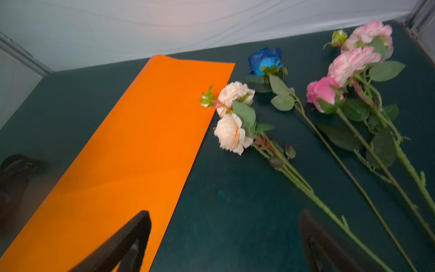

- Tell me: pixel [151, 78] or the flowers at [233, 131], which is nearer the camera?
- the flowers at [233, 131]
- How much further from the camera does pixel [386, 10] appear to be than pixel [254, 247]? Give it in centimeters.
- 13.2 centimetres
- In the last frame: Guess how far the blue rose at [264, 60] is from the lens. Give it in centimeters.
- 31.7 centimetres
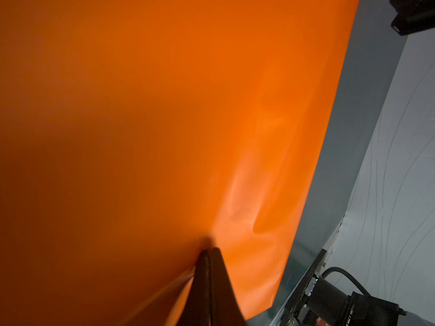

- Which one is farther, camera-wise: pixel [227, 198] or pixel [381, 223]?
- pixel [381, 223]
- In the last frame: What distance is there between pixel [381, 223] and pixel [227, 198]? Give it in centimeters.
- 64.6 centimetres
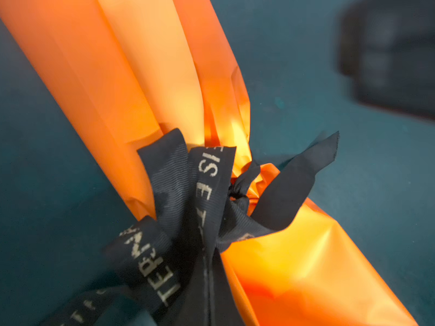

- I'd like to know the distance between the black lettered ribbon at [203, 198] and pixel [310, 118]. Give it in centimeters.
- 18.7 centimetres
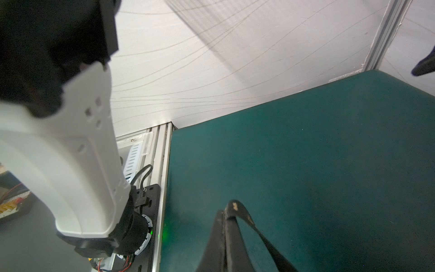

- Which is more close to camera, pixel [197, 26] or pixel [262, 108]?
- pixel [197, 26]
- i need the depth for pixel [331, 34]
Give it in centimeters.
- 43.5 centimetres
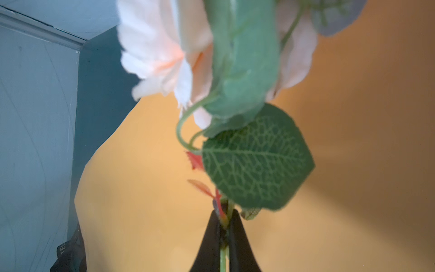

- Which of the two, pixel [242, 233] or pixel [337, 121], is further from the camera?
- pixel [337, 121]
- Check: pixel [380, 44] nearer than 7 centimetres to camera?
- no
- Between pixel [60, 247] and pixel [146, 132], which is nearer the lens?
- pixel [146, 132]
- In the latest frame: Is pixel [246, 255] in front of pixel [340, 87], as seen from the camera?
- yes
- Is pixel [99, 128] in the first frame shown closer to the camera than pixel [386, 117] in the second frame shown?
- yes
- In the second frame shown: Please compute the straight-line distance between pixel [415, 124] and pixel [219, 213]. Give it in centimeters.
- 59.5 centimetres
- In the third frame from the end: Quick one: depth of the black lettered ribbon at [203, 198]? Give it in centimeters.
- 8.7 centimetres
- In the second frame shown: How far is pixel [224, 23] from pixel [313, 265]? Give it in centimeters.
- 47.5 centimetres
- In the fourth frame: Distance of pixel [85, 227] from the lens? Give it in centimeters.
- 17.2 centimetres
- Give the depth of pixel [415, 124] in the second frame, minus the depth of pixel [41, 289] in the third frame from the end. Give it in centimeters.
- 34.5 centimetres
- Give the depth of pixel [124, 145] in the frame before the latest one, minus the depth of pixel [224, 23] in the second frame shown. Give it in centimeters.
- 44.9 centimetres
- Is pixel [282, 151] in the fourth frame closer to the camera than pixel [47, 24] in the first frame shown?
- yes
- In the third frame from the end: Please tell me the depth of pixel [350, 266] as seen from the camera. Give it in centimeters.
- 12.5 centimetres
